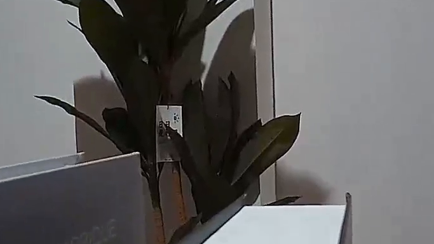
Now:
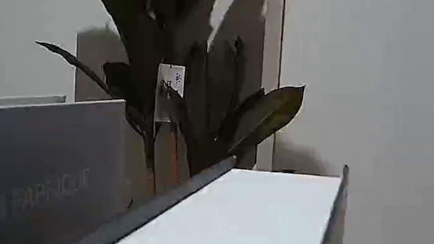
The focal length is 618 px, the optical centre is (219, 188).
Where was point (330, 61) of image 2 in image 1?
[321, 87]
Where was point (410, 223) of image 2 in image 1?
[418, 238]
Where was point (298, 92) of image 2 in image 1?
[294, 120]
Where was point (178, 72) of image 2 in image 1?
[176, 111]
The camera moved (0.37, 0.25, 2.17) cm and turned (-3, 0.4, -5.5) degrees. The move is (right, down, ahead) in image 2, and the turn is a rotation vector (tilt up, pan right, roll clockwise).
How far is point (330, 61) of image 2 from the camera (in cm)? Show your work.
Match in image 1: (321, 87)
Lens distortion: small
Without the rotation = (321, 87) rotated by (3, -0.4, 5.5) degrees = (328, 64)
Parallax in y = 64 - 61 = 3 px, too small to triangulate
Depth by eye: about 159.8 cm
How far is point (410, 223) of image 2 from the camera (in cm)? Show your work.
Match in image 1: (418, 238)
Lens distortion: small
Without the rotation = (418, 238) rotated by (3, -0.4, 5.5) degrees = (408, 224)
Parallax in x = 408 - 410 = -2 px, too small to triangulate
Depth by eye: about 159.2 cm
